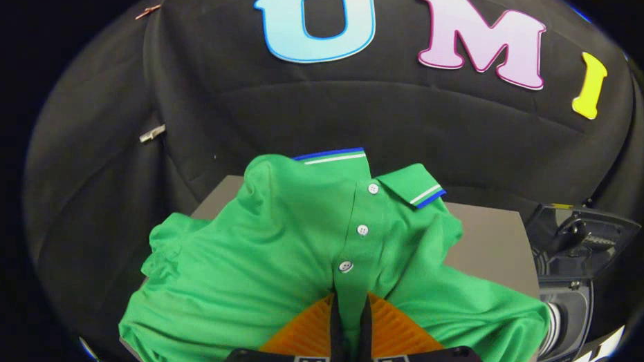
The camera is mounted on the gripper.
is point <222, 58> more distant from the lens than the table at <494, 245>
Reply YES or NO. YES
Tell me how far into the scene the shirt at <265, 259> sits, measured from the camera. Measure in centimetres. 16
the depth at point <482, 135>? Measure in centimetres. 53
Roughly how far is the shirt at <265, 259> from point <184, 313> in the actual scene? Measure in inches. 4
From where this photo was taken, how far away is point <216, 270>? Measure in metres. 0.16
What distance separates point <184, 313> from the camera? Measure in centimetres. 12
